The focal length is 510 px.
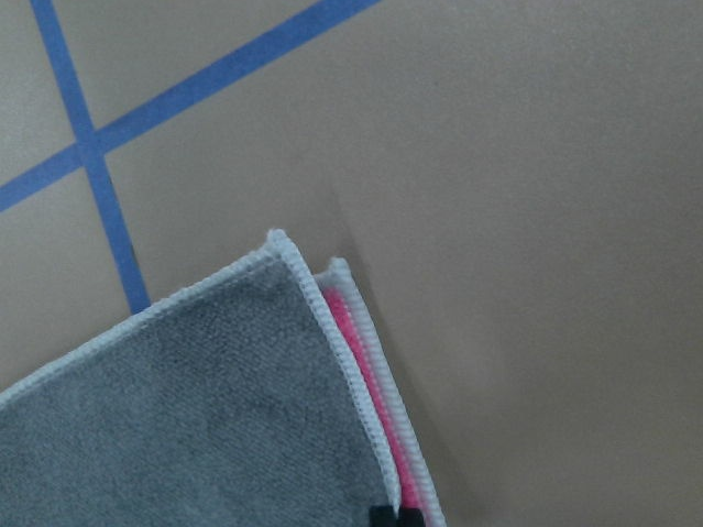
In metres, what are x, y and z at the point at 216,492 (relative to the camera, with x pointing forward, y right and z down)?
(0.182, -0.048, 0.082)

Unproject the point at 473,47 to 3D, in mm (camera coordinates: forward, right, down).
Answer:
(153, 37, -65)

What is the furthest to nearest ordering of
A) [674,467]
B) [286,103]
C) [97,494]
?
[97,494]
[286,103]
[674,467]

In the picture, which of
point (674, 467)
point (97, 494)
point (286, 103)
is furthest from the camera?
point (97, 494)

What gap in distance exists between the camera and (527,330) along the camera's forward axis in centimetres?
15.3

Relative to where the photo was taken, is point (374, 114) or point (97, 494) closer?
point (374, 114)

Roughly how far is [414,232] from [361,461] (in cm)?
7.6

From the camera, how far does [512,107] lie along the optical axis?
15.1 cm

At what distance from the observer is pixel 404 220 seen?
0.163 m

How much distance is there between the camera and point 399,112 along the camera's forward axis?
161 mm

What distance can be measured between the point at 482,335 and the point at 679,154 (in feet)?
0.243

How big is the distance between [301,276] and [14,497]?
162 millimetres

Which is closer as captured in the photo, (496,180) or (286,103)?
(496,180)

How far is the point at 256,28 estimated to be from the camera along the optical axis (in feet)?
0.575

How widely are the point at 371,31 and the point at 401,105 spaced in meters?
0.026

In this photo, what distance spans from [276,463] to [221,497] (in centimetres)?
2.7

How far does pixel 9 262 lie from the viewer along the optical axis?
0.718 ft

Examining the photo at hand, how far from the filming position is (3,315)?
0.222m

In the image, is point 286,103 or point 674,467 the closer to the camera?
point 674,467

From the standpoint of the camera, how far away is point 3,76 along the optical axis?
214 millimetres

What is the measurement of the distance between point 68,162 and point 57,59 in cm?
4.2

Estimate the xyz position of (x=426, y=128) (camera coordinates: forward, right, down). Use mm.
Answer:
(159, 23, -42)

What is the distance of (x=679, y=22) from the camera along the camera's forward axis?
0.136 metres
